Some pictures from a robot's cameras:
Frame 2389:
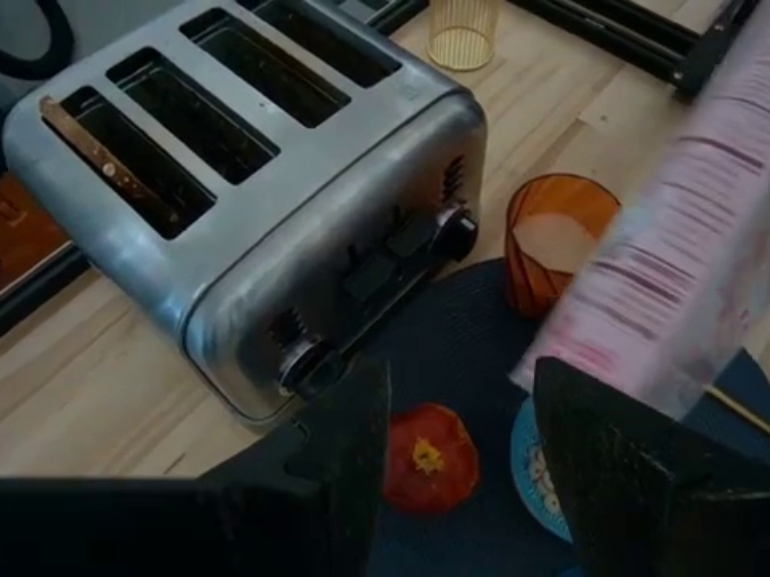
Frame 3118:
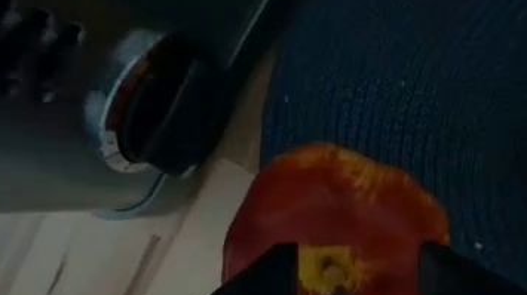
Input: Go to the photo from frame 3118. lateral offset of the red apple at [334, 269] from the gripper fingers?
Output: 0.3 in left
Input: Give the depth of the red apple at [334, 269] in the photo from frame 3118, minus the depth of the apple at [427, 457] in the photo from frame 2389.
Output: -8.6 in
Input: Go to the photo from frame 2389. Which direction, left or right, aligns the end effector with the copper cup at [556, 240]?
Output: right
